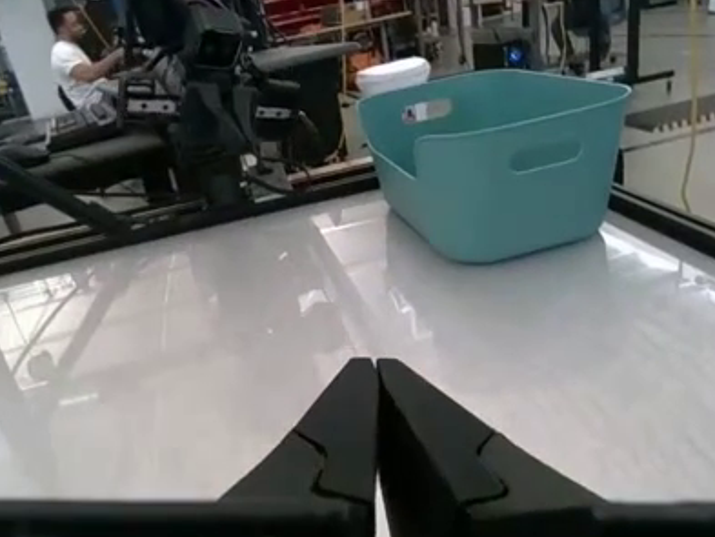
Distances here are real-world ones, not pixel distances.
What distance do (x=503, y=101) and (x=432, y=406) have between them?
2.260ft

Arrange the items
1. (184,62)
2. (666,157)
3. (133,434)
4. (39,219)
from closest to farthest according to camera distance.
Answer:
1. (133,434)
2. (184,62)
3. (39,219)
4. (666,157)

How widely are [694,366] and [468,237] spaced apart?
20.9cm

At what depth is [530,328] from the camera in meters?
0.421

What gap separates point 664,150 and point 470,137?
9.433 feet

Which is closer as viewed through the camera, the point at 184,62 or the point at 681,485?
the point at 681,485

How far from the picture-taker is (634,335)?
1.284ft

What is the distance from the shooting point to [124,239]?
727 mm

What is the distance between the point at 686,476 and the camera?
0.285 metres

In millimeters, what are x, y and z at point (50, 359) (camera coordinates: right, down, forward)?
(-270, 80, 499)

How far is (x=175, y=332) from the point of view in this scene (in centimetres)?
50.8

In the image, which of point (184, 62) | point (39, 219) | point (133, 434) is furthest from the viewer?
point (39, 219)

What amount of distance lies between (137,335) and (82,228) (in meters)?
0.316

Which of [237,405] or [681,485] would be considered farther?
[237,405]

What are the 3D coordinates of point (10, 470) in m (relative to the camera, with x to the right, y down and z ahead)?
(-0.231, 0.134, 0.373)

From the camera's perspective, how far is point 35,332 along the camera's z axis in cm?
55.1

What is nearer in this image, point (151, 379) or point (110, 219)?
point (151, 379)

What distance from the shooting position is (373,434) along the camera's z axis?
7.6 cm

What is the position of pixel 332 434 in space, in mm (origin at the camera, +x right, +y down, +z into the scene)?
(-3, 21, 74)

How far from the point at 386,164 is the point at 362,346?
0.237 meters

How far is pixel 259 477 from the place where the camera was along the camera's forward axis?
6.3cm

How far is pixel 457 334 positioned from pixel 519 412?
0.096 meters

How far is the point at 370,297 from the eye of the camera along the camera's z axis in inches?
19.94
